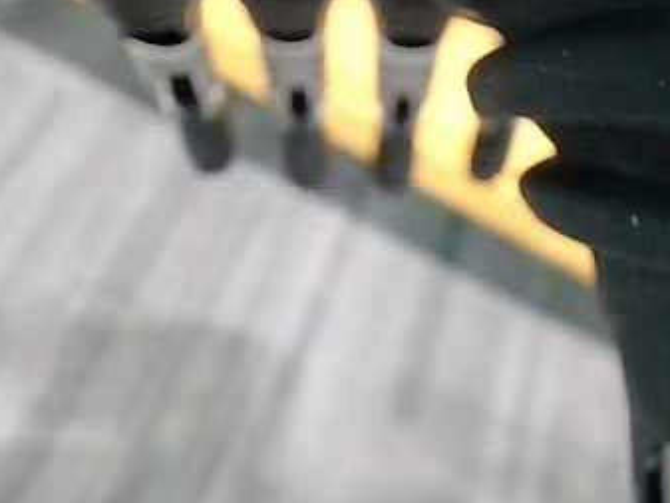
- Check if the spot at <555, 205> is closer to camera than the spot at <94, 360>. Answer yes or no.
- yes
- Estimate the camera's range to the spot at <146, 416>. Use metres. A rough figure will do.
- about 0.48 m
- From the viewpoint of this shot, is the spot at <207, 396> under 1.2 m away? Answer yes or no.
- yes
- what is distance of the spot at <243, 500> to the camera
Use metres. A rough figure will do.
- about 0.48 m
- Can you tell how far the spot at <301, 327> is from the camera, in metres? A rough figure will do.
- about 0.56 m
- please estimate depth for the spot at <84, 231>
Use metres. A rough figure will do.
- about 0.52 m
